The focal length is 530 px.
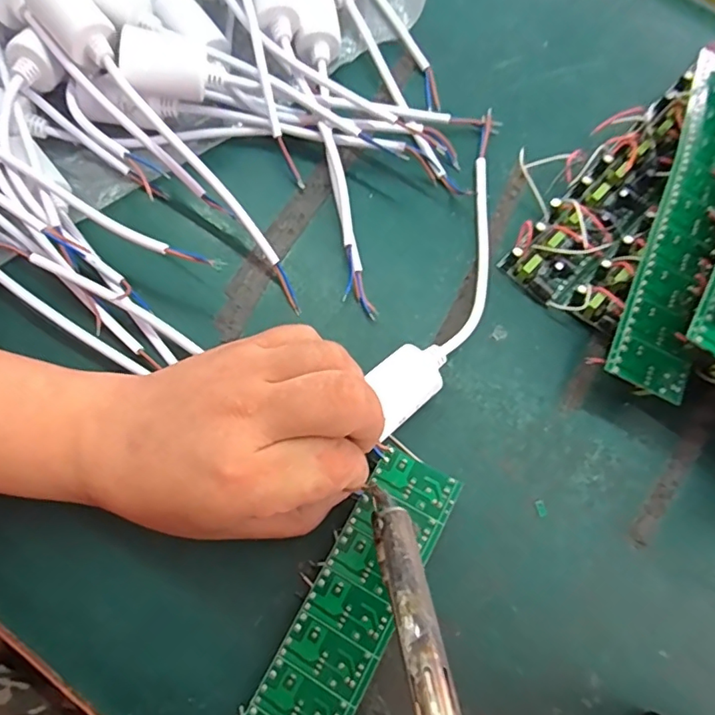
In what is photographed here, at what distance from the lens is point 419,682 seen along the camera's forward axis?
0.529 feet

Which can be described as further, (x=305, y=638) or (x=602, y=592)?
(x=602, y=592)

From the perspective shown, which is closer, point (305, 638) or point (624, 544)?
point (305, 638)

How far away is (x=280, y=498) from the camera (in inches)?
7.51

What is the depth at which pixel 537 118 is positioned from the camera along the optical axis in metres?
0.34

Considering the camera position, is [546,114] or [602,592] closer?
[602,592]

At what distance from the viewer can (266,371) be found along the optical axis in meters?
0.20

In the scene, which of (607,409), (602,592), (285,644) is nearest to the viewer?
(285,644)

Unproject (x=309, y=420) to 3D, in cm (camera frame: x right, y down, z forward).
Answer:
(-1.8, 2.3, 19.1)

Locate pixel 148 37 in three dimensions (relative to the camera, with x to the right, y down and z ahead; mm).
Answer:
(-112, -171, 279)

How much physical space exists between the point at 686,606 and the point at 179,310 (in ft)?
0.94

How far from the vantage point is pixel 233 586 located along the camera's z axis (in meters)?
0.24

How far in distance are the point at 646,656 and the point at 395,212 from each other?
0.25 meters

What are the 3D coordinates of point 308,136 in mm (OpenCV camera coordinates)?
(-29, -127, 304)

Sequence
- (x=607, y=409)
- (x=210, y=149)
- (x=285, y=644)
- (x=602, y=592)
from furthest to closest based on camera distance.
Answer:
1. (x=210, y=149)
2. (x=607, y=409)
3. (x=602, y=592)
4. (x=285, y=644)

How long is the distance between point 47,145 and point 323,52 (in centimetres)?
17.4

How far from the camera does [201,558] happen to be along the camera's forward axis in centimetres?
24.3

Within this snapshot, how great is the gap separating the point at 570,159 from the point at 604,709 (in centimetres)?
27.4

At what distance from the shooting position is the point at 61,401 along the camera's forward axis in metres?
0.21

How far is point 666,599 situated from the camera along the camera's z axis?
9.91 inches

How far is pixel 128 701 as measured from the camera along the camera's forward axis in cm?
22.7

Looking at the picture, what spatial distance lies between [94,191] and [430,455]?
0.24m

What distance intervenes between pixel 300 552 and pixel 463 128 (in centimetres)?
25.7
